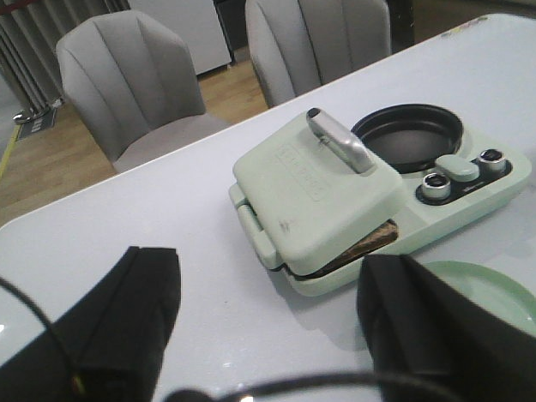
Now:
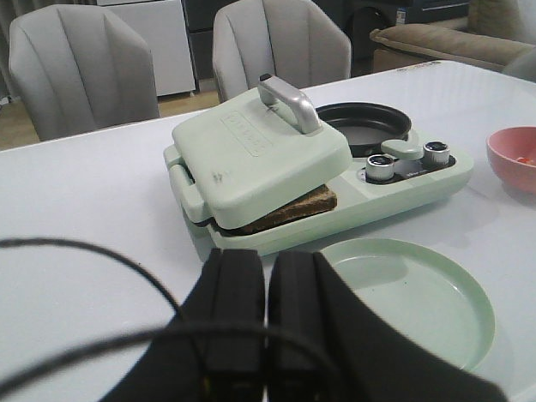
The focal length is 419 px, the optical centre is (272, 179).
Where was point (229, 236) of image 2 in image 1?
[303, 279]
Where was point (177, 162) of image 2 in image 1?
[243, 203]
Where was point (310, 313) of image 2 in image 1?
on the gripper
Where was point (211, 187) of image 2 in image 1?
[280, 236]
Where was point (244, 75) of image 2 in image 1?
[283, 61]
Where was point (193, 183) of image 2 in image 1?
[262, 229]
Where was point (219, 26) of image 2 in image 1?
[251, 14]
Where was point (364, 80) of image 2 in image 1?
[407, 55]
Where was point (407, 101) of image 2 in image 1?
[455, 79]
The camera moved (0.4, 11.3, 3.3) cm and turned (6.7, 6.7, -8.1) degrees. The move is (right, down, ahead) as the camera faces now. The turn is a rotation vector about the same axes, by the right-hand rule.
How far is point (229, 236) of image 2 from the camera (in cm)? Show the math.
In image 1: (303, 279)
Lens distortion: small
With the camera's turn undone = (303, 279) rotated by (-6.7, -6.7, 8.1) degrees = (236, 332)
Disparity in y = 332 - 236 = 96 px
Pixels from centre = 332 - 179 = 153 px
Depth = (focal length * move down - pixels from centre * move ahead) / disparity = (419 * 11.3 - 153 * 3.3) / 96 = (4734.7 - 504.9) / 96 = 4229.8 / 96 = 44.1 cm
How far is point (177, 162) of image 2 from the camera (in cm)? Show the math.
In image 1: (243, 203)
Lens distortion: small
With the camera's turn undone = (243, 203) rotated by (-6.7, -6.7, 8.1) degrees = (186, 245)
Disparity in y = 245 - 162 = 83 px
Pixels from centre = 245 - 179 = 66 px
Depth = (focal length * move down - pixels from centre * move ahead) / disparity = (419 * 11.3 - 66 * 3.3) / 83 = (4734.7 - 217.8) / 83 = 4516.9 / 83 = 54.4 cm
